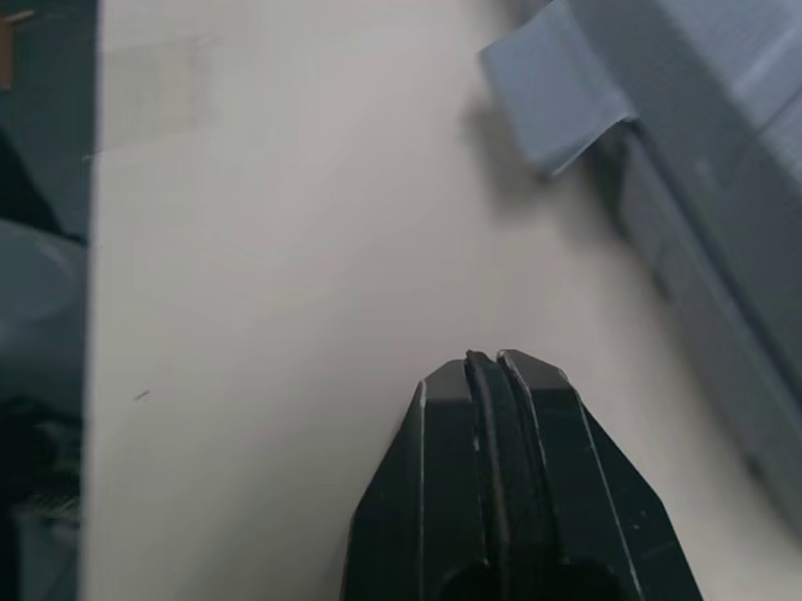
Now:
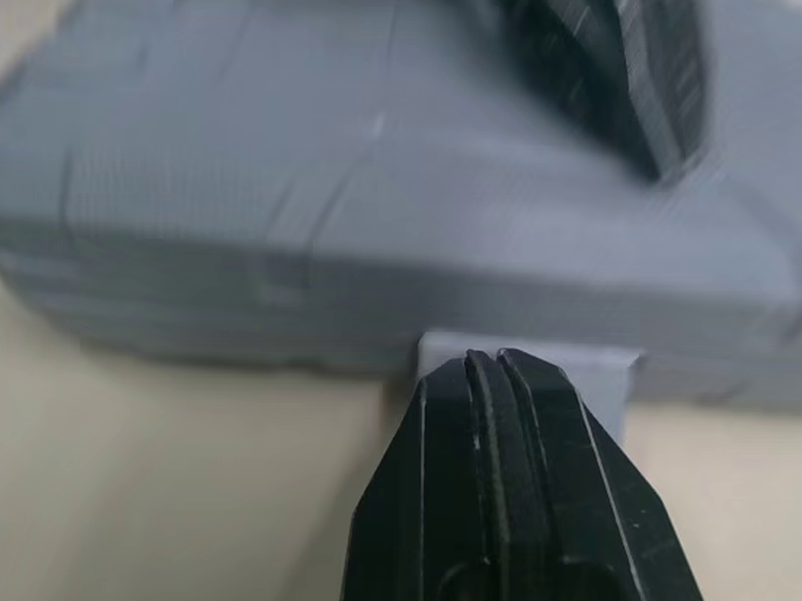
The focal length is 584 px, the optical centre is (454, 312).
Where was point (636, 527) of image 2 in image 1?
on the gripper
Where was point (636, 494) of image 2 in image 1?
on the gripper
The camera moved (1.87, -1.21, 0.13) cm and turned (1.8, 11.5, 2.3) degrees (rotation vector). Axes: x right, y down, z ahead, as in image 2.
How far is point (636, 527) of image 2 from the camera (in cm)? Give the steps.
In image 1: it moves with the camera, so can't triangulate
Depth by eye ≈ 5.9 cm
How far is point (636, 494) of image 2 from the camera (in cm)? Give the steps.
In image 1: it moves with the camera, so can't triangulate
Depth by eye ≈ 6.2 cm
